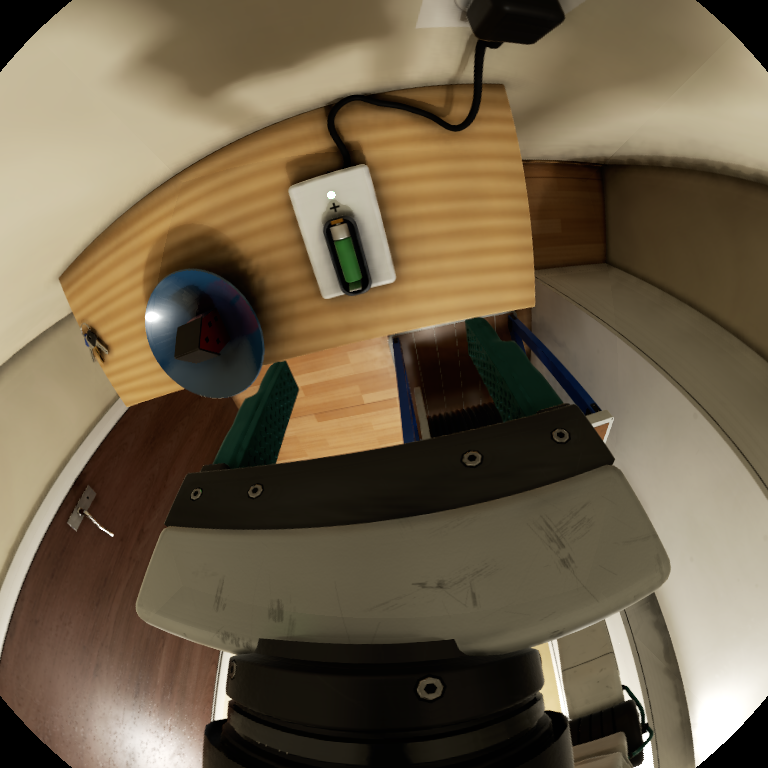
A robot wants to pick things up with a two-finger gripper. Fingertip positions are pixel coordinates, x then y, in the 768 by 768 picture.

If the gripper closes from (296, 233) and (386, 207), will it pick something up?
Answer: Yes

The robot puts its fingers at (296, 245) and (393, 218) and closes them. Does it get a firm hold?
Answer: Yes

